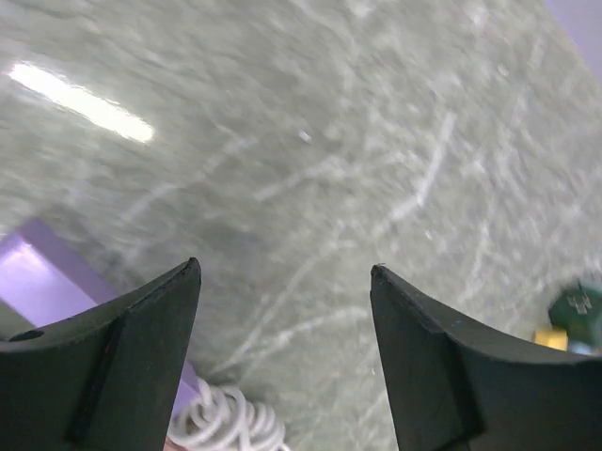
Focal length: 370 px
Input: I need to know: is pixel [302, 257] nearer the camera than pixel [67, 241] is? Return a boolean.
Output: False
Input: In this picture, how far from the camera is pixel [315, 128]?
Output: Approx. 12.3 inches.
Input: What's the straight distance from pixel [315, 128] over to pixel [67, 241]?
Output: Approx. 8.1 inches.
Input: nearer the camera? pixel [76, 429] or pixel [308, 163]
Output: Pixel [76, 429].
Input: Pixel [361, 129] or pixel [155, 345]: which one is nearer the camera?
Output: Pixel [155, 345].
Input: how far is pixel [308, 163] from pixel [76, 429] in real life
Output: Approx. 10.5 inches.
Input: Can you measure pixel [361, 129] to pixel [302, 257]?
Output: Approx. 5.1 inches.
